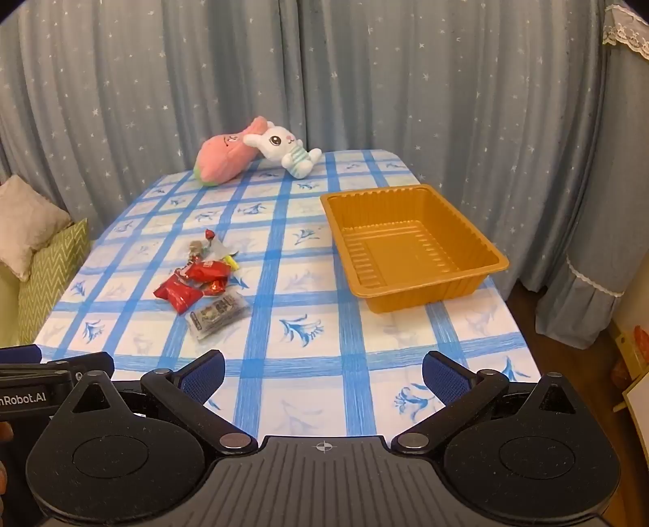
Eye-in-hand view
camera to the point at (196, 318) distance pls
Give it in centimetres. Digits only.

37.5

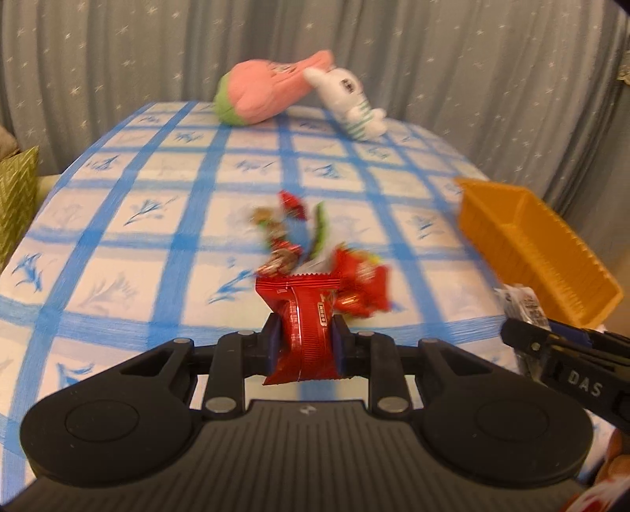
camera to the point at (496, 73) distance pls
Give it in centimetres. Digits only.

66.4

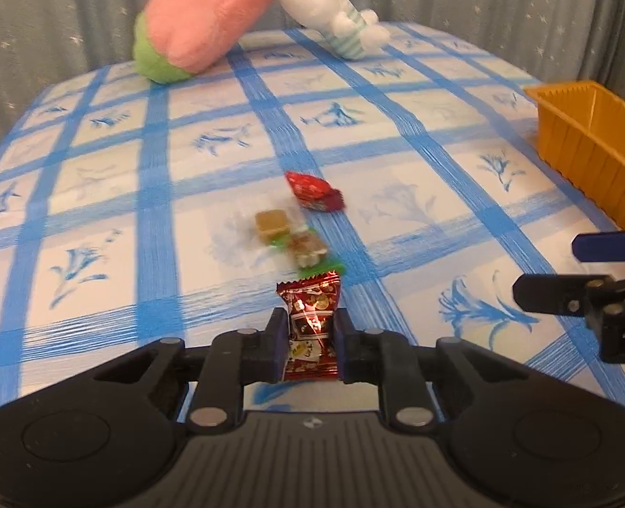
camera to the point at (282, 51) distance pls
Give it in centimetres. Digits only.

46.4

